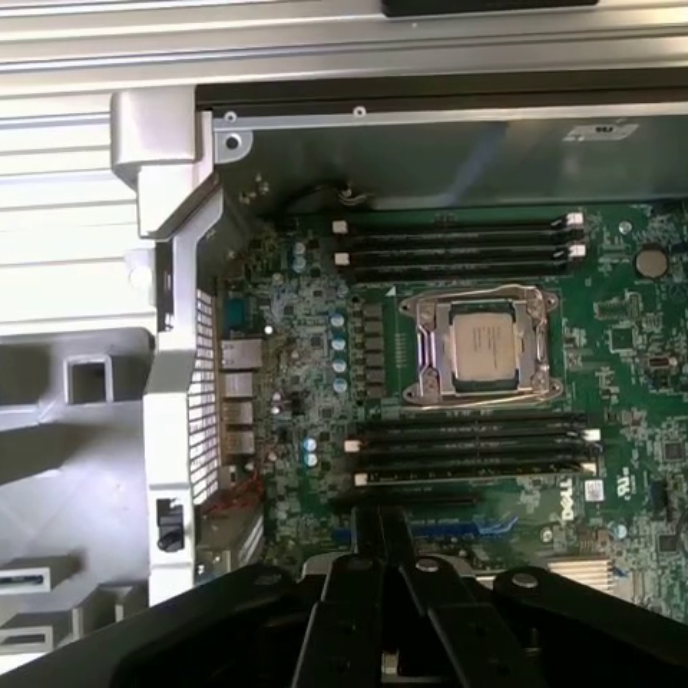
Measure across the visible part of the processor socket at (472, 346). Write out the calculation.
Actual size: about 8.2 cm
Edges: (417, 350), (546, 342)
Apparent size = sqrt((546 - 417)^2 + (350 - 342)^2) = 129 px
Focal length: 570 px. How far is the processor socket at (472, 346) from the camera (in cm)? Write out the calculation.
Depth = focal length * actual size / apparent size = 570 * 8.2 / 129 = 36.2 cm
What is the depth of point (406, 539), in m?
0.124
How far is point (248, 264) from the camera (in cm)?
36.6
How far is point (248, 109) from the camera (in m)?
0.219
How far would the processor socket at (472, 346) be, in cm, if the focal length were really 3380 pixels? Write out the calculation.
Depth = focal length * actual size / apparent size = 3380 * 8.2 / 129 = 214.9 cm
